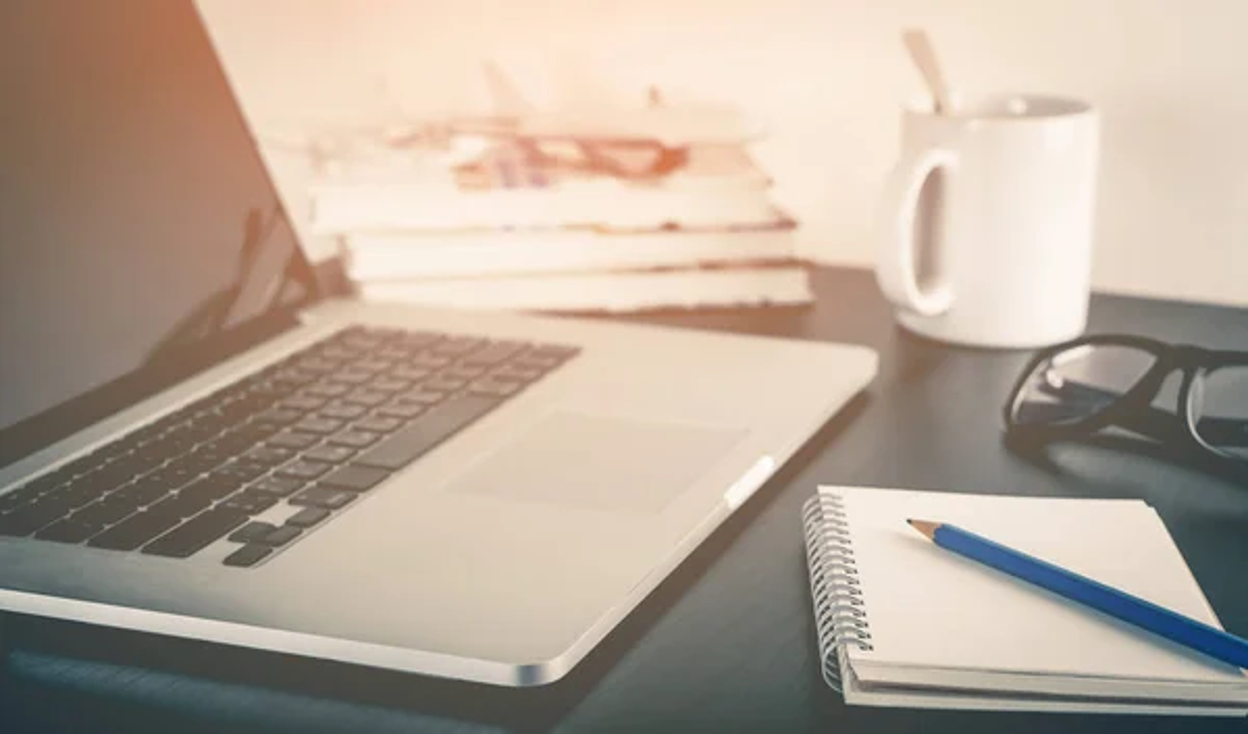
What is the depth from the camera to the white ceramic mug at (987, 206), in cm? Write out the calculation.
Opposite edges: (990, 97), (991, 348)
Actual span across the line of sight: about 15.3 cm
Span in the image = sqrt((991 - 990)^2 + (348 - 97)^2) = 251 px
Focal length: about 1340 px
Distance from the camera = focal length * actual span / span in the image = 1340 * 15.3 / 251 = 81.7 cm
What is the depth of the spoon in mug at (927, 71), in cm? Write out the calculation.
Opposite edges: (911, 28), (949, 114)
Actual span across the line of sight: about 5.9 cm
Span in the image = sqrt((949 - 911)^2 + (114 - 28)^2) = 94 px
Distance from the camera = focal length * actual span / span in the image = 1340 * 5.9 / 94 = 84.1 cm
